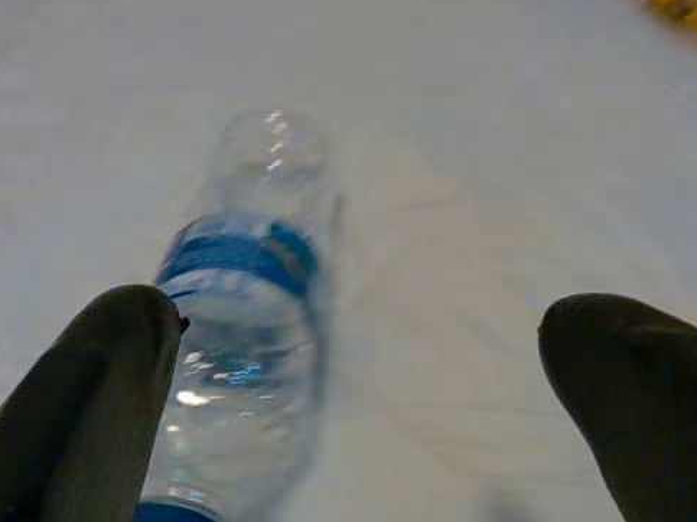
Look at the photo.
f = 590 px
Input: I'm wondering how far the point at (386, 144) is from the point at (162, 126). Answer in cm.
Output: about 13.5 centimeters
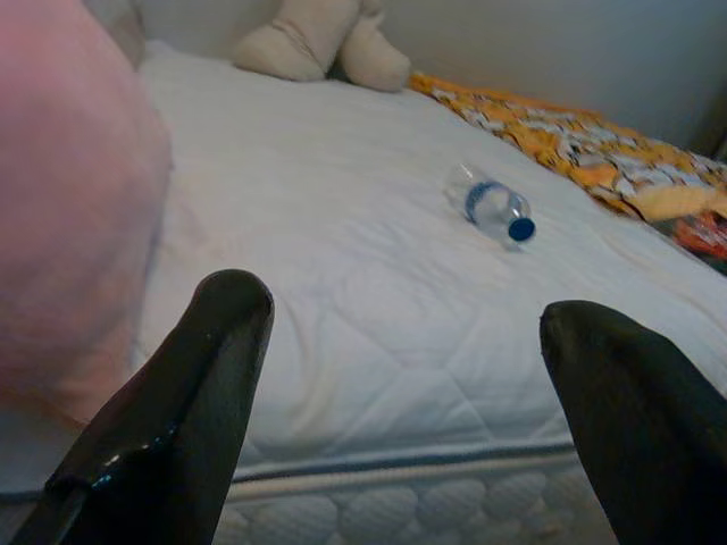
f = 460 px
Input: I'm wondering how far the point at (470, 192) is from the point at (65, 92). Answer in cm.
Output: about 49.1 centimeters
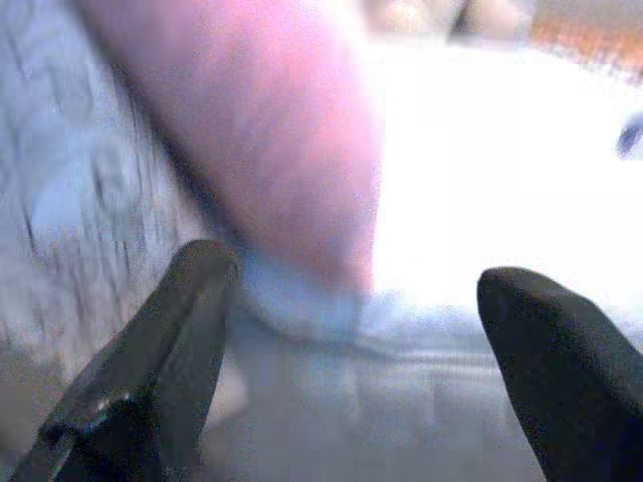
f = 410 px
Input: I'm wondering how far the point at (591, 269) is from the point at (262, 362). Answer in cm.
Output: about 31.9 centimeters
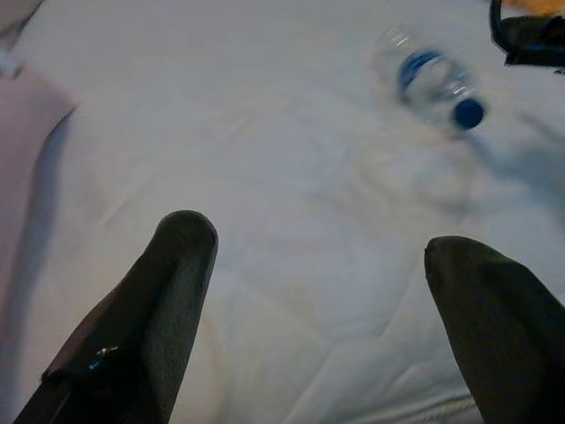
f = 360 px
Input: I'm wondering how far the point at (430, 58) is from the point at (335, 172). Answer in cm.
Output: about 18.0 centimeters
